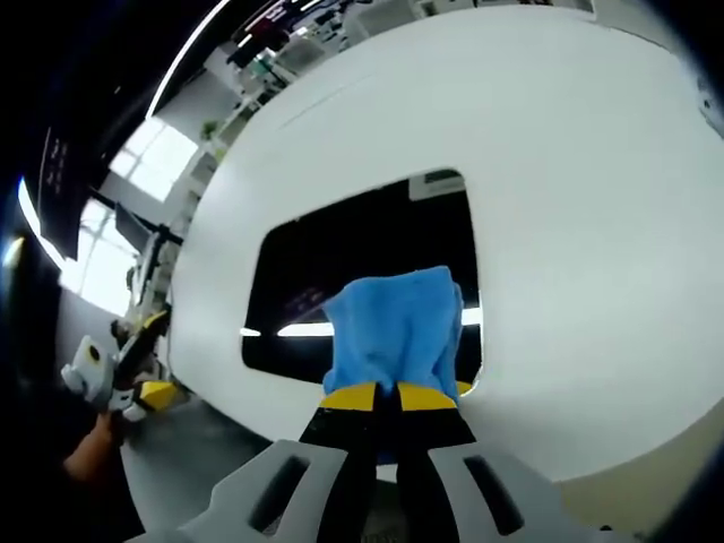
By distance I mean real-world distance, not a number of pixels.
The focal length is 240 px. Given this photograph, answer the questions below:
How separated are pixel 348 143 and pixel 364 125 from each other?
1.41 inches

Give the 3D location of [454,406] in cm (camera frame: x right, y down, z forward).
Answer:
(3.2, 5.2, 8.0)

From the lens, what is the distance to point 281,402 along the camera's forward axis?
17.5 cm

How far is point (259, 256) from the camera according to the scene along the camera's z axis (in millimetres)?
263

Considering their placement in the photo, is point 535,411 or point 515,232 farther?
point 515,232

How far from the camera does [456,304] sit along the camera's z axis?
113 mm

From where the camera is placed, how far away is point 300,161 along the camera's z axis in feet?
1.03

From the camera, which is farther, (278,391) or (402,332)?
(278,391)

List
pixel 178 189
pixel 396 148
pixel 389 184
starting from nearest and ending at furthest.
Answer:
pixel 389 184
pixel 396 148
pixel 178 189

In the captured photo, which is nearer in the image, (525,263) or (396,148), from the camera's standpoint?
(525,263)

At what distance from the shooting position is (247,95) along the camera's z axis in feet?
9.26

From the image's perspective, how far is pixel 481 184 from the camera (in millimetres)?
153

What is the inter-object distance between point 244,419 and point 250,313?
11.8 cm

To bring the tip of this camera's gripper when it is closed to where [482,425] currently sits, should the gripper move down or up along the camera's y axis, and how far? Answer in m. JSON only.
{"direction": "down", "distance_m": 0.026}

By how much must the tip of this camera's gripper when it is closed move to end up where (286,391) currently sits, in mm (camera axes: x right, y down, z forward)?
(-85, 44, 49)

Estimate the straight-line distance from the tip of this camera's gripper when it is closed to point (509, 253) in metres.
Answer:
0.10

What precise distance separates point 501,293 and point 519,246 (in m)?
0.03

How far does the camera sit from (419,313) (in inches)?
4.47

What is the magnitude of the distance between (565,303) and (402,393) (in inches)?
3.96

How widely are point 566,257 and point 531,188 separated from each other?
56 mm

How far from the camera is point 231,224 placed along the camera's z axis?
1.237 feet

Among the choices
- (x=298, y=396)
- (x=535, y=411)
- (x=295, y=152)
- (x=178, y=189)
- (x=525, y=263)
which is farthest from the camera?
(x=178, y=189)

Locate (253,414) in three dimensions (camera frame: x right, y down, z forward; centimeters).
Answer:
(-12.0, 13.9, 18.7)

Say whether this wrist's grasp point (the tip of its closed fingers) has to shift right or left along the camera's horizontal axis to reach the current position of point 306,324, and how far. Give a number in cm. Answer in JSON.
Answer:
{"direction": "left", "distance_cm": 6.6}

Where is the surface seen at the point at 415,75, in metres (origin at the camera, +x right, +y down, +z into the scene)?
(0.065, -0.310, 0.267)

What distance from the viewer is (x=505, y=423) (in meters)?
0.10

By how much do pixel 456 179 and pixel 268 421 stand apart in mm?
261
